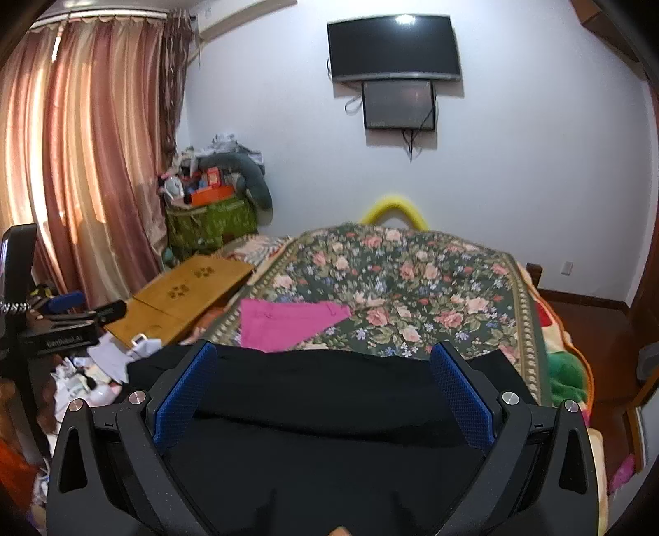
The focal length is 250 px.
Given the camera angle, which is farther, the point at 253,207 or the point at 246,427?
the point at 253,207

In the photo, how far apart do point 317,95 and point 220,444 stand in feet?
5.490

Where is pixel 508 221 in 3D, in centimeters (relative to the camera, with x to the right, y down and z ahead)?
(111.1, -31.3, 118.9)

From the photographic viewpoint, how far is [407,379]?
32.8cm

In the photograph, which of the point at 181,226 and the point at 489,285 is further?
the point at 181,226

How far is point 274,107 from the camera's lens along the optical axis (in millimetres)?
1419

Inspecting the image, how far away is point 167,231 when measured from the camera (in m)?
1.643

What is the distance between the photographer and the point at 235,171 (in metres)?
1.533

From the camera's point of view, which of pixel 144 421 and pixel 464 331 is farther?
pixel 464 331

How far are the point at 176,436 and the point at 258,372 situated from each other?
1.051 feet

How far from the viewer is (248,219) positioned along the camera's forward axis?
1.741m

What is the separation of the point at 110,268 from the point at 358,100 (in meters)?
1.829

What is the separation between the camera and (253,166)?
1554 millimetres

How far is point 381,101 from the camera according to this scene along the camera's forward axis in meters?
1.120

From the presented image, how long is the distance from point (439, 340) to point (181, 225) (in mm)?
1712

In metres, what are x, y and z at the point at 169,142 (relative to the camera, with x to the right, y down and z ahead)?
(-1.216, -1.051, 1.579)

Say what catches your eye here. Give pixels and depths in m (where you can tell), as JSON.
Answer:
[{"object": "pink curtain", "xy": [81, 144]}, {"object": "green bag", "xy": [214, 223], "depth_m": 1.478}, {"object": "dark television", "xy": [392, 46]}, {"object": "bed", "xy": [412, 269], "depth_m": 0.678}, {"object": "pink cloth", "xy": [283, 321], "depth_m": 0.569}, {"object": "black pants", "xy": [329, 395], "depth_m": 0.313}]

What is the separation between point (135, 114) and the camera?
1.197 metres
